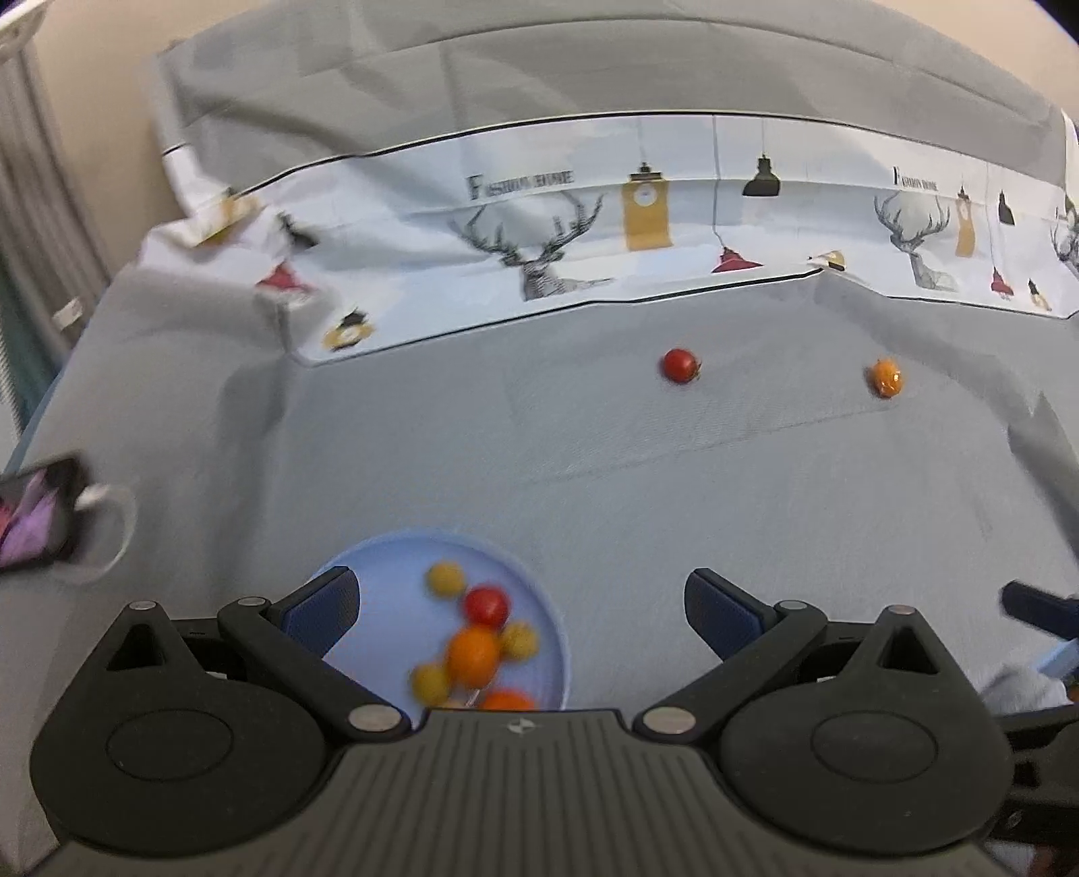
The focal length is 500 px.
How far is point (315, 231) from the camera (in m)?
0.505
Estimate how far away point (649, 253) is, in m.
0.587
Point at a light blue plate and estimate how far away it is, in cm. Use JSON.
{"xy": [402, 629], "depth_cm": 31.5}
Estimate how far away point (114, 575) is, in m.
0.217
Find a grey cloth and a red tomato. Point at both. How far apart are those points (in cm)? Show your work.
Grey cloth: at (290, 83), depth ≈ 40.8 cm
Red tomato: at (485, 604), depth ≈ 30.7 cm
Offset in the image plane ≈ 56.7 cm
Depth offset = 40.8 − 30.7 = 10.1 cm
Distance = √(offset in the image plane² + depth offset²) = √(56.7² + 10.1²) = 57.6 cm
